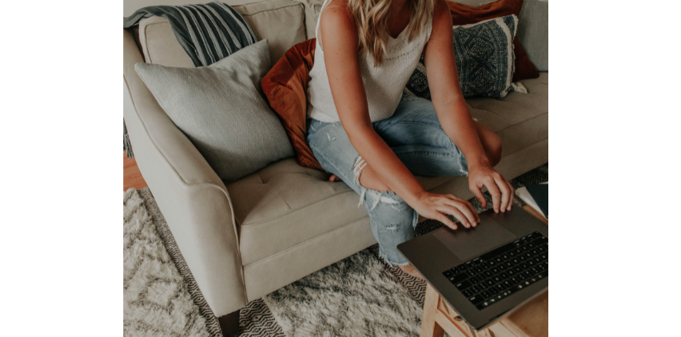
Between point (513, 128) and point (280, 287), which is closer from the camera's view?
point (280, 287)

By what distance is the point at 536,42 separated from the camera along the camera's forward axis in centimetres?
195

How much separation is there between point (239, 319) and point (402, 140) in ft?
2.45

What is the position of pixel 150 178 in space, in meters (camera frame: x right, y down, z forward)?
(-0.62, 0.03, 1.22)

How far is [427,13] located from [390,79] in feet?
0.69

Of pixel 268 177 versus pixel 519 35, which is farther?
pixel 519 35

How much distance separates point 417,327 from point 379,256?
0.31 metres

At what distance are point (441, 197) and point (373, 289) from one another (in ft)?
1.72

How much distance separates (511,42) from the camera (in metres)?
1.72

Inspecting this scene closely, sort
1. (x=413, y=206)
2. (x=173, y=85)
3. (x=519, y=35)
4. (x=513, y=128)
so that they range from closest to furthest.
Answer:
(x=413, y=206), (x=173, y=85), (x=513, y=128), (x=519, y=35)

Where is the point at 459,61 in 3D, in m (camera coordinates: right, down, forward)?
(0.52, -0.47, 1.62)

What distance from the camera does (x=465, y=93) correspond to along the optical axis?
167cm

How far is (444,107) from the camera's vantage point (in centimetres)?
113

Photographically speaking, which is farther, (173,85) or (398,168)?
(173,85)

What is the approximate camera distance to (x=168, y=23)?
132 centimetres

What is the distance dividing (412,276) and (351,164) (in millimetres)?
469

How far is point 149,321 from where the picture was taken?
111 cm

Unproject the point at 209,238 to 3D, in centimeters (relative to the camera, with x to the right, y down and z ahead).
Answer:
(-32, 17, 91)

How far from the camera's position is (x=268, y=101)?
128 centimetres

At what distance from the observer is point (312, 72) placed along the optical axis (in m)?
1.25

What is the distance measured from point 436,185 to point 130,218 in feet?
4.09

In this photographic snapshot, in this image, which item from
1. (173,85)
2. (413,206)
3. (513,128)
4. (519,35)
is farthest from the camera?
(519,35)

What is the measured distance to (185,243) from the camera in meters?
0.98
